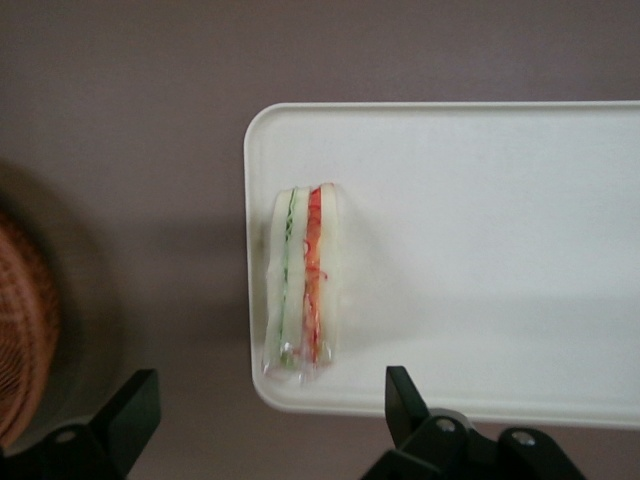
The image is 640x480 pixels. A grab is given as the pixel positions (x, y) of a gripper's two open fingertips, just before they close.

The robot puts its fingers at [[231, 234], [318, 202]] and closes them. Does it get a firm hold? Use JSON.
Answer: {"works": false, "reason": "slips"}

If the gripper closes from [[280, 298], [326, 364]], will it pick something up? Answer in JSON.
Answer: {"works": false, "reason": "slips"}

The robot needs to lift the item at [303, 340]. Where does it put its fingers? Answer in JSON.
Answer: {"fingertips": [[241, 328], [367, 318]]}

